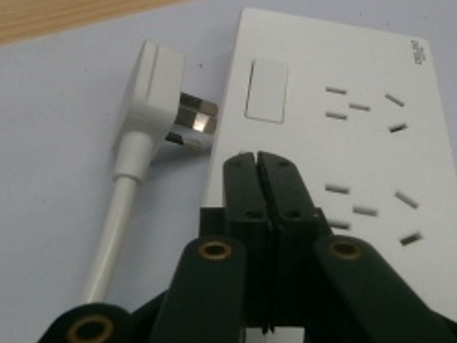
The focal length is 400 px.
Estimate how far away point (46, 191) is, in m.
0.15
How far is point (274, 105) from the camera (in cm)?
14.6
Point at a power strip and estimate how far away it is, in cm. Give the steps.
Position in the image: (333, 103)
Opposite edges: (218, 135), (455, 182)
Size in the image = sqrt((455 - 218)**2 + (182 - 135)**2) = 242 px
True size ~ 8.3 cm
Distance from the camera = focal length * true size / size in the image = 400 * 8.3 / 242 = 13.7 cm
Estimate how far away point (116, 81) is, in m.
0.18
